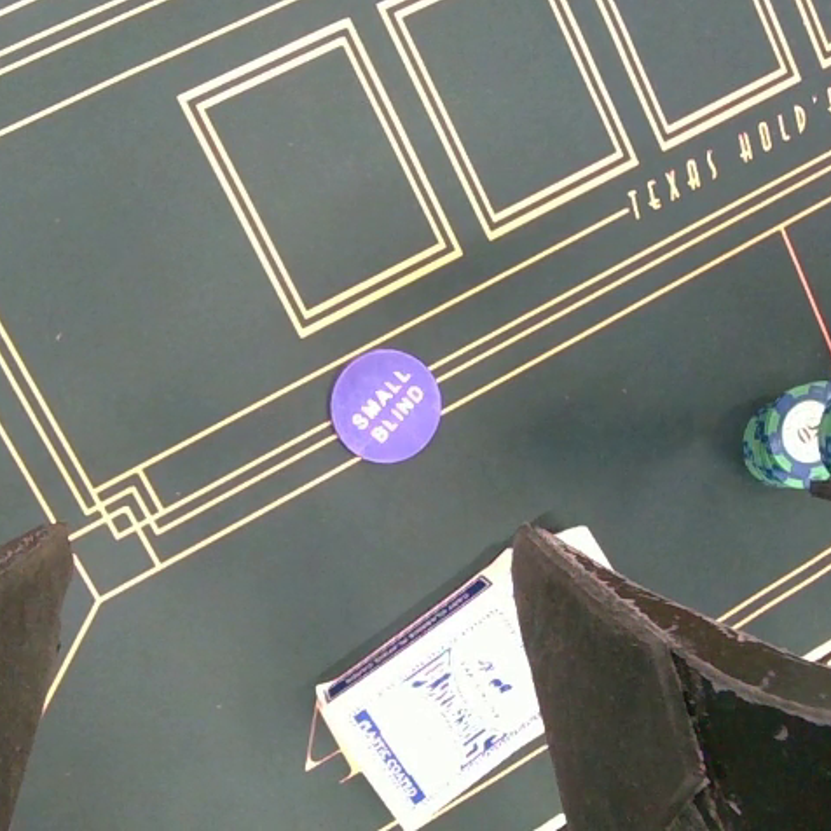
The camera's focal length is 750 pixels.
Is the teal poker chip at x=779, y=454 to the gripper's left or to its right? Right
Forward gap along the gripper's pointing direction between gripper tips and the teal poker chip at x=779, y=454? 12.1 cm
